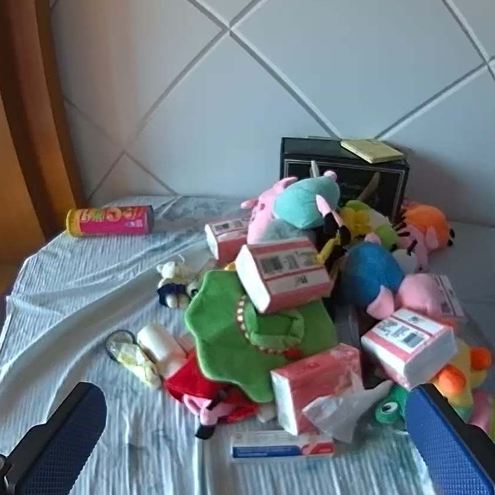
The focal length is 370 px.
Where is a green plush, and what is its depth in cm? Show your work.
Pixel: (294, 204)
Endpoints: (274, 214), (340, 194)
Span in pixels = √((340 - 274)² + (214 - 194)²) = 69 px
Actual span ≈ 11.9 cm
Distance from the camera = focal length · actual span / span in pixels = 370 · 11.9 / 69 = 63.8 cm
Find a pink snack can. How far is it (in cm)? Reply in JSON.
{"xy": [113, 220], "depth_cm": 78.7}
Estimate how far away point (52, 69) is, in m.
0.686
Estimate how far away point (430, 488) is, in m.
0.402
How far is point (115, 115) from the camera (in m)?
0.843
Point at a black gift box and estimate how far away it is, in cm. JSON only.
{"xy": [353, 172], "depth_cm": 73.8}
